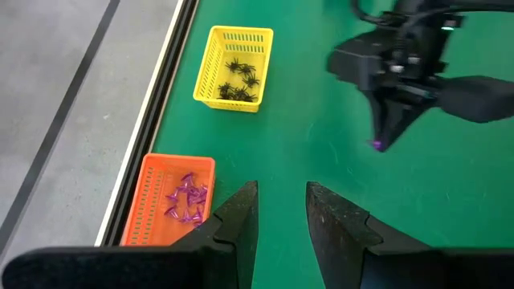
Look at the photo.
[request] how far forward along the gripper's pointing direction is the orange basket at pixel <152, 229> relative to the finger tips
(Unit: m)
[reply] Approx. 0.244 metres
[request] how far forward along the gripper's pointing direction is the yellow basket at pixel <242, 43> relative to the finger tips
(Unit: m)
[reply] Approx. 0.431 metres
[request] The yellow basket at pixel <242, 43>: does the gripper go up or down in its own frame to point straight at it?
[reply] Up
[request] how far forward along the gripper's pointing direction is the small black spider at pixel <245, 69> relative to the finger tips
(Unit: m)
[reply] Approx. 0.419 metres
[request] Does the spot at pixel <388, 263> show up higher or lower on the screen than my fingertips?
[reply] Lower
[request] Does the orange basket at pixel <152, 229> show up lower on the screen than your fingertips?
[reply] Yes
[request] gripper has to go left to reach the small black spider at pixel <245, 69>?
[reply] Yes
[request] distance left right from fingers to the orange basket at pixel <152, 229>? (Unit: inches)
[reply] Left: 7.1 inches
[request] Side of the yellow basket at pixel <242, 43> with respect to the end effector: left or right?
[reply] Left
